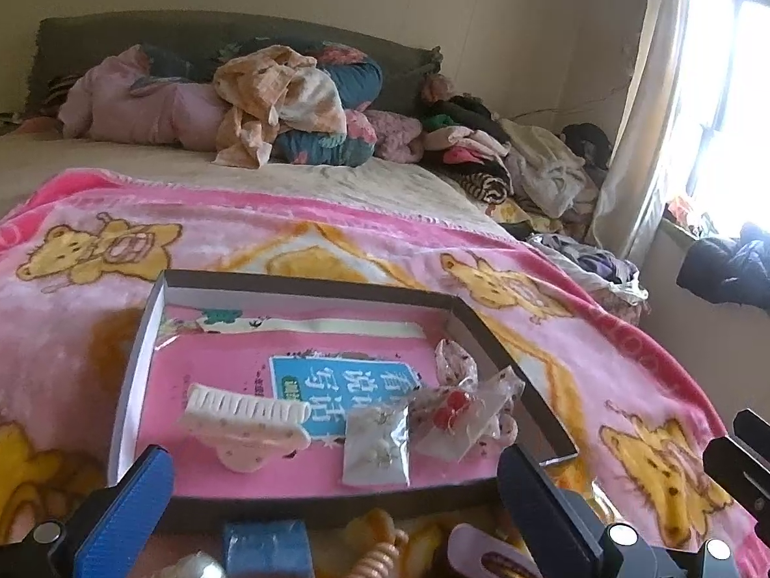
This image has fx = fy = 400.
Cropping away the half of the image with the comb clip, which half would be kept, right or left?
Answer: right
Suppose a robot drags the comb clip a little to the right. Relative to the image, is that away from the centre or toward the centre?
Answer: toward the centre
